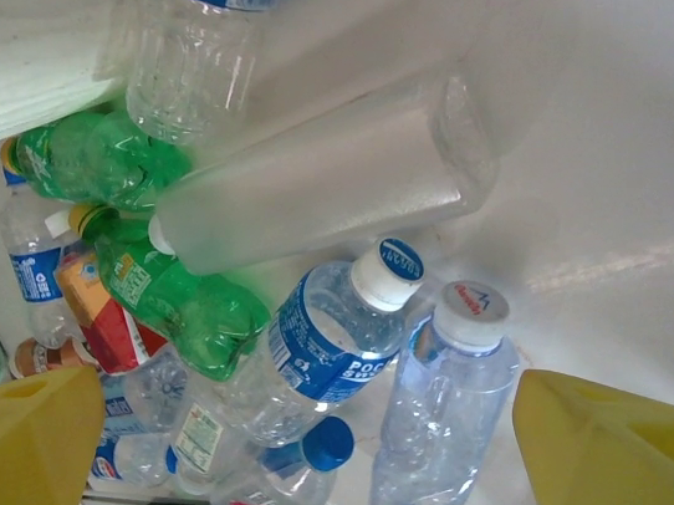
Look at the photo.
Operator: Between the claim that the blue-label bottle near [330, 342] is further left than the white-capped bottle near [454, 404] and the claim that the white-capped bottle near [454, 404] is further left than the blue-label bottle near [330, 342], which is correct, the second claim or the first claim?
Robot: The first claim.
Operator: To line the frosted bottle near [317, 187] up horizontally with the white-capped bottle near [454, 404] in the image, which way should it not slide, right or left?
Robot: Left.
